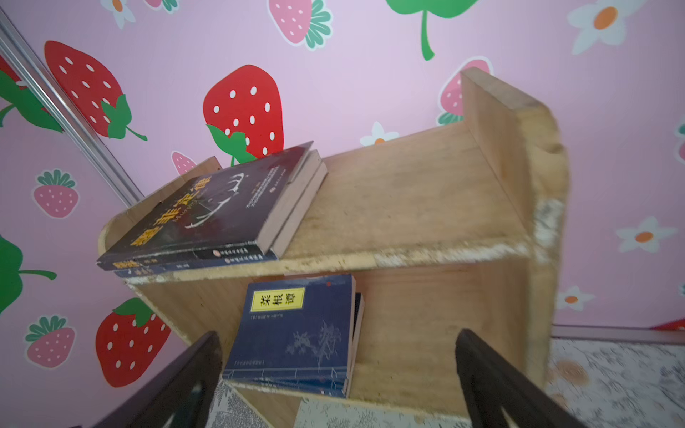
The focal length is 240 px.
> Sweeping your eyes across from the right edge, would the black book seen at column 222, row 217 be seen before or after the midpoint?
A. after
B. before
A. after
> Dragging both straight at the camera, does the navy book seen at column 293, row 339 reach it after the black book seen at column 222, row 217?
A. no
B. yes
B. yes
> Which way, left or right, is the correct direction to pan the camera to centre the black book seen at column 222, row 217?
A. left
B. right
A. left
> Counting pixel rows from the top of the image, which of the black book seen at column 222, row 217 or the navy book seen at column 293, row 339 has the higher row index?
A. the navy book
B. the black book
A. the navy book
